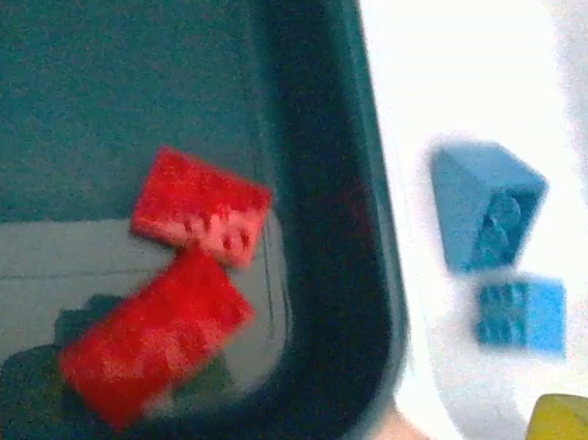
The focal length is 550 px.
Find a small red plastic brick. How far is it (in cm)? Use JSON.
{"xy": [166, 330], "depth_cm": 19.5}
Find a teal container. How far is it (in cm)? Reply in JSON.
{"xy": [23, 38], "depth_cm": 22.0}
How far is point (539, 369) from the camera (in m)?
0.258
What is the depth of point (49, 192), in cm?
21.3
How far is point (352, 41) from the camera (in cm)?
18.9
